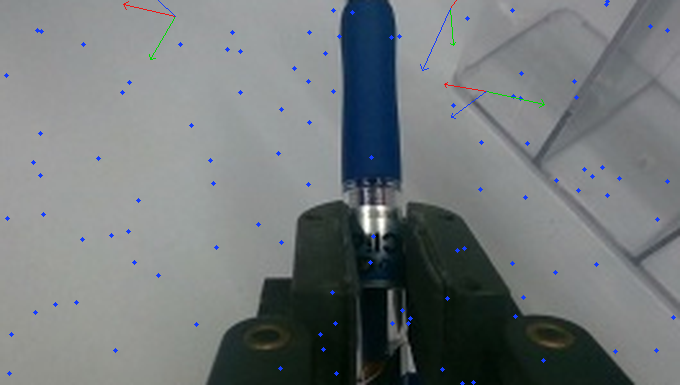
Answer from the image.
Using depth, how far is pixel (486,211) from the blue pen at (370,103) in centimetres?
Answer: 9.5 cm
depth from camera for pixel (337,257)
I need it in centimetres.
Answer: 8.0 cm
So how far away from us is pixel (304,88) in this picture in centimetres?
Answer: 19.5 cm
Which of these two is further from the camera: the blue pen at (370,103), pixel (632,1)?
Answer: Pixel (632,1)
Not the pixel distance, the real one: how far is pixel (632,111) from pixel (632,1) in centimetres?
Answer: 4.9 cm
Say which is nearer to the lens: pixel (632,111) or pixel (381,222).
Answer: Pixel (381,222)
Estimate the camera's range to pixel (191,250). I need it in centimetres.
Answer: 17.0 cm
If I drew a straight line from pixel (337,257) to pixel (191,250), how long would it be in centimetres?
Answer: 10.1 cm
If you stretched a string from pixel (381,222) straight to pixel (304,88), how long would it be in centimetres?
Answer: 11.4 cm
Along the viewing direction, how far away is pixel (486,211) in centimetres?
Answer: 17.5 cm
